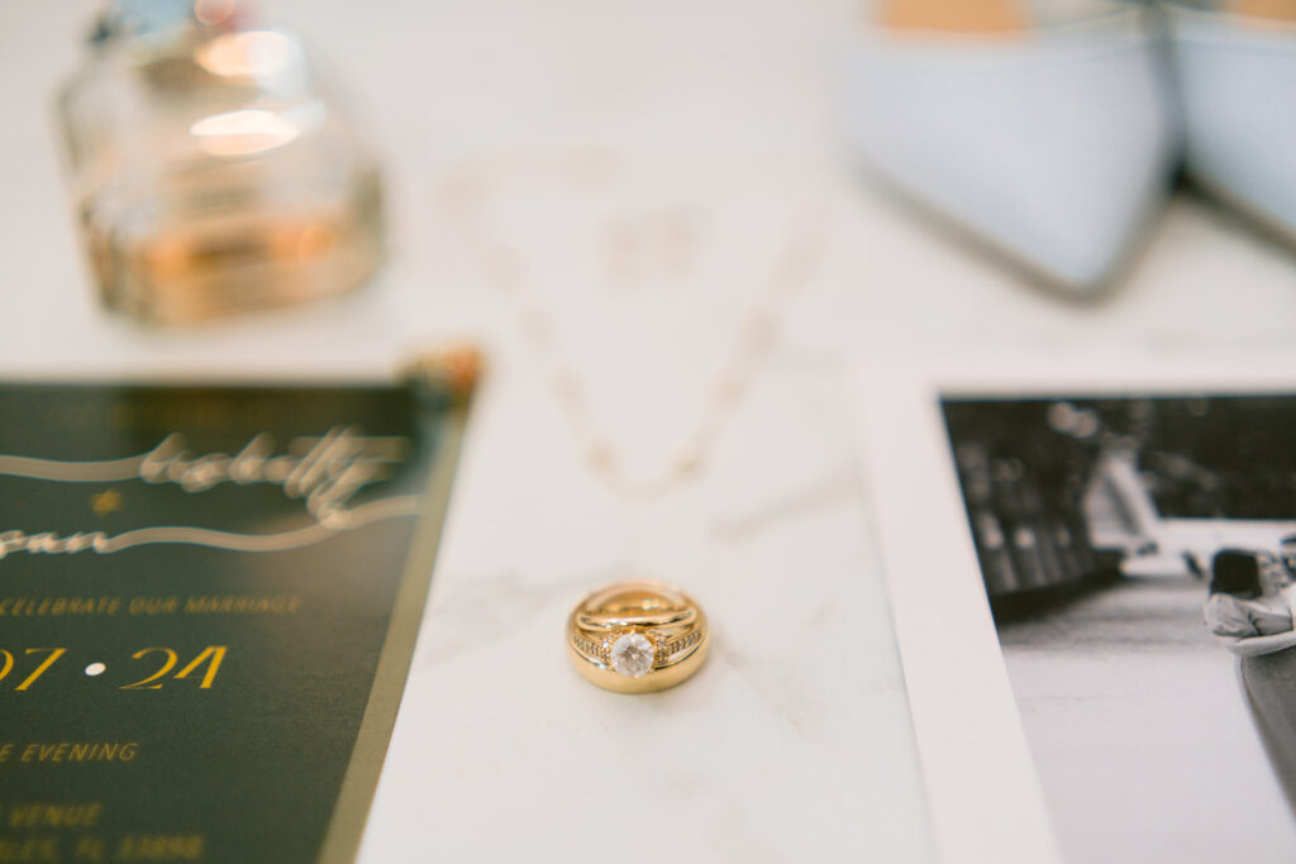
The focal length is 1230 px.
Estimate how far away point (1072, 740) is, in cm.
17.5
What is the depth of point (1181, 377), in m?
0.244
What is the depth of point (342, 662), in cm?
19.2
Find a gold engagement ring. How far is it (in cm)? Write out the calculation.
Position in the image: (638, 636)
Opposite edges: (568, 639), (709, 634)
Span in the image = sqrt((709 - 568)^2 + (639 - 634)^2) = 141 px
True span: about 2.1 cm
Distance from the camera = focal length * true span / span in the image = 1230 * 2.1 / 141 = 18.3 cm
